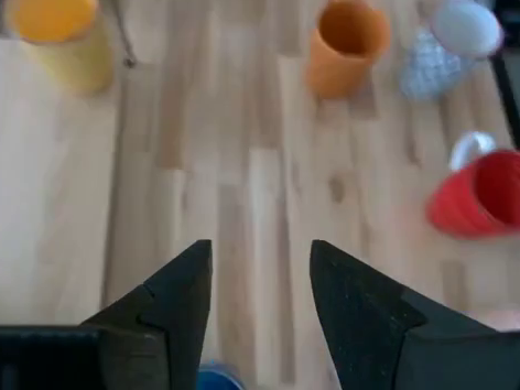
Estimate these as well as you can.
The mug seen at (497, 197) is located 421 mm from the end effector's fingertips.
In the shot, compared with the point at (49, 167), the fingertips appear lower.
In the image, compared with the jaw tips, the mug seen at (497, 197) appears higher.
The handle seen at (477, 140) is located 404 mm from the end effector's fingertips.
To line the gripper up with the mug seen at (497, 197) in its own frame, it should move 294 mm right and 87 mm down.
